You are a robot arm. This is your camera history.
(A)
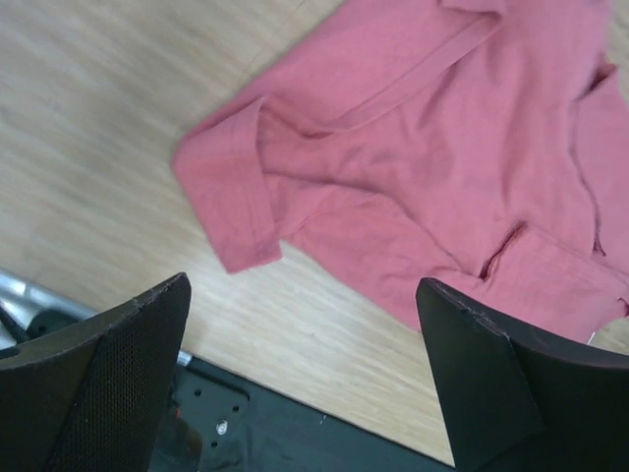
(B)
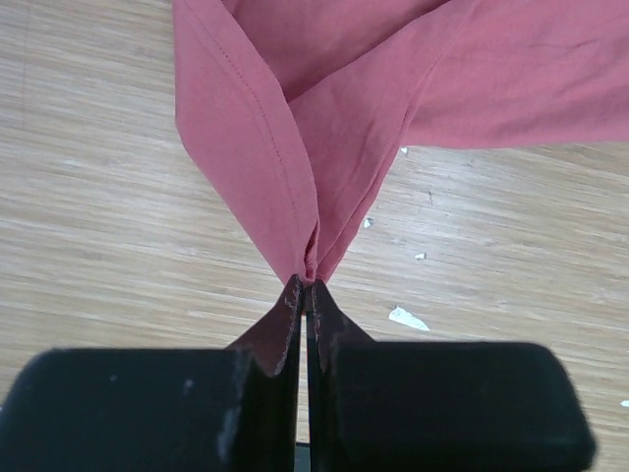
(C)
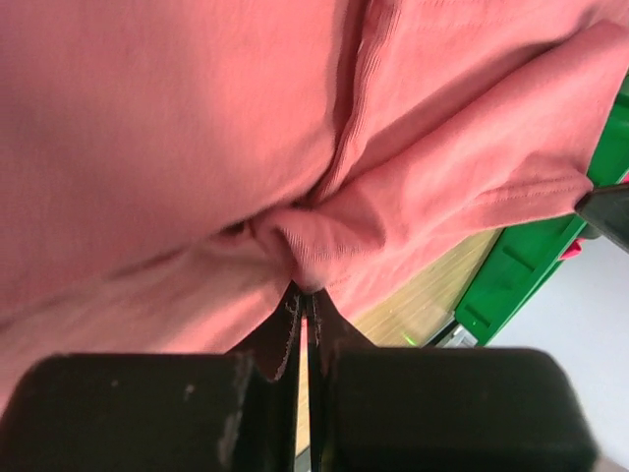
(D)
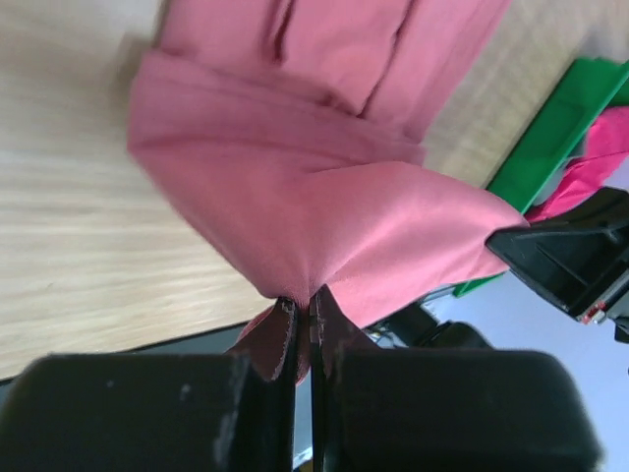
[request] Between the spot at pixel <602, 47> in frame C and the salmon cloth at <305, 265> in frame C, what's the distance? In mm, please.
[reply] 167
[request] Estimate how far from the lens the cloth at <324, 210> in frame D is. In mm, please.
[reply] 155
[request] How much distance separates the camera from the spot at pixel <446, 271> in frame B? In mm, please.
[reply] 281
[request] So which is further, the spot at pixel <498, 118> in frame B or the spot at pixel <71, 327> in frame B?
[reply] spot at pixel <71, 327> in frame B
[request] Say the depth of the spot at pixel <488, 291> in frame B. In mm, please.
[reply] 289
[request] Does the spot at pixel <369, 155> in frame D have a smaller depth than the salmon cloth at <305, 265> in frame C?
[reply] no
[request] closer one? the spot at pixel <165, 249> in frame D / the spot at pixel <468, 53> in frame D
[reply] spot at pixel <165, 249> in frame D
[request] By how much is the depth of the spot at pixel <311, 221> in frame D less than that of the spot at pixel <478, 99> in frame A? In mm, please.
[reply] 241
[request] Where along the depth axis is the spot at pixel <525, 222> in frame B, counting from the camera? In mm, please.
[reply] 269
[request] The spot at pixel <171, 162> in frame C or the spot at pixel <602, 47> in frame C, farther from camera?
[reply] spot at pixel <602, 47> in frame C
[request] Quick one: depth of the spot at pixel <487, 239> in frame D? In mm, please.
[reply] 268
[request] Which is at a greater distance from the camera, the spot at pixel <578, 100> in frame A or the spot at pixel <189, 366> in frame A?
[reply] spot at pixel <578, 100> in frame A
